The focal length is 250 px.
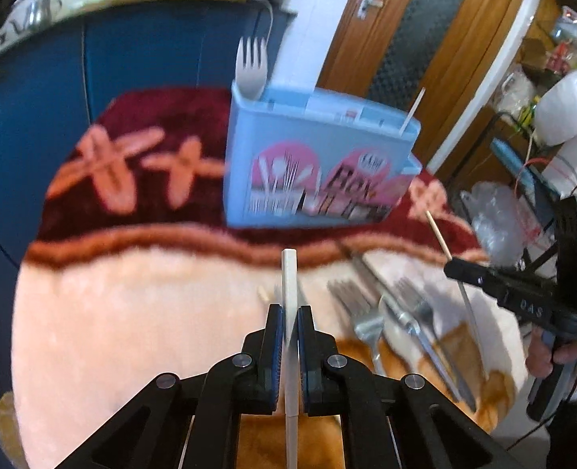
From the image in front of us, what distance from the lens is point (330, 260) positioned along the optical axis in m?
0.21

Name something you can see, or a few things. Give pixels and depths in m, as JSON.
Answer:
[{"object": "smooth white plastic chopstick", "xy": [289, 282], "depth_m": 0.126}]

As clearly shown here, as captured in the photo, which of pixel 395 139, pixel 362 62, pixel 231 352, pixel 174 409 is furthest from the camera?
pixel 362 62

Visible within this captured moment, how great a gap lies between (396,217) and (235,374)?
0.877 ft

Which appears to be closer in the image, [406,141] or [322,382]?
[322,382]

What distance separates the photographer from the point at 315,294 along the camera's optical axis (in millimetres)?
189

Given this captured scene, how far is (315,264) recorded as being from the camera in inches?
8.15

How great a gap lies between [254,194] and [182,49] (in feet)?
2.53

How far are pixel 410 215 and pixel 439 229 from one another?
0.159 ft

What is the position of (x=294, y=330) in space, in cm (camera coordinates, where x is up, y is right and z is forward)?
(-4.7, 0.3, 11.5)

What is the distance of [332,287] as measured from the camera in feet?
0.65

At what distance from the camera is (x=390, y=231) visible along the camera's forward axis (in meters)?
0.26

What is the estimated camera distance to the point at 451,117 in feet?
3.66

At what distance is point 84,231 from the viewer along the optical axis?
164 millimetres

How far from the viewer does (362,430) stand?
0.04 m

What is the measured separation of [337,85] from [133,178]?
1.36m

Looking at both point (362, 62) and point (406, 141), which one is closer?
point (406, 141)

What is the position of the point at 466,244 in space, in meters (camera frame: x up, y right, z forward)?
(-0.012, 0.262, 0.297)
